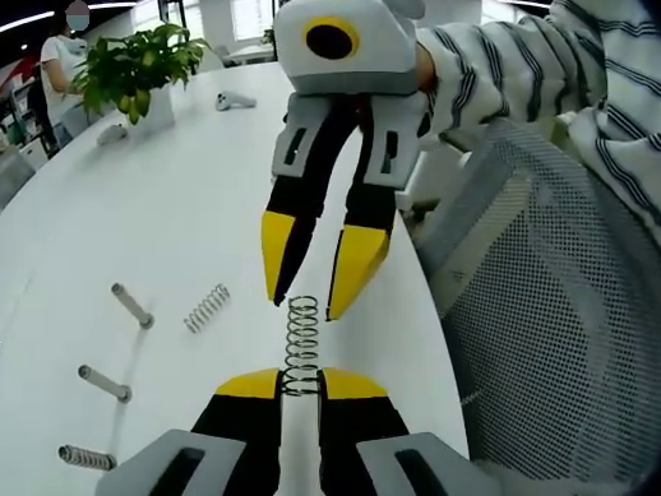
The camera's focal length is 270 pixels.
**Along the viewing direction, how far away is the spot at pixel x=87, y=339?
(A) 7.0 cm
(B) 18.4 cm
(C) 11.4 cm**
(B)

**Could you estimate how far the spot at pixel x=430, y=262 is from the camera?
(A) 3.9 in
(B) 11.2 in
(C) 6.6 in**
(B)

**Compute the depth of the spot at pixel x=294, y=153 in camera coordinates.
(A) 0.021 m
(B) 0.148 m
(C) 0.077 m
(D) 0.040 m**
(B)

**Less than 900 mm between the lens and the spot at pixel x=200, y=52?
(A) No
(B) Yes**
(B)

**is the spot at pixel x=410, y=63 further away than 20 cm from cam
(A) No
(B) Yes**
(A)

